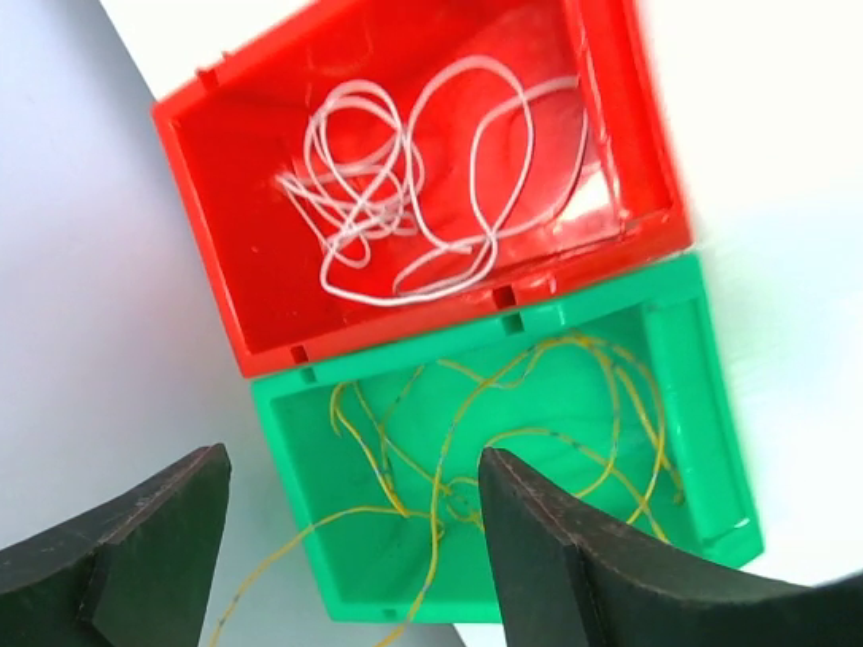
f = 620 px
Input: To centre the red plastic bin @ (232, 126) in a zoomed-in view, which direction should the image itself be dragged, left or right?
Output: right
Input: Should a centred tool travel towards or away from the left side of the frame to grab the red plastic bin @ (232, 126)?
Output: towards
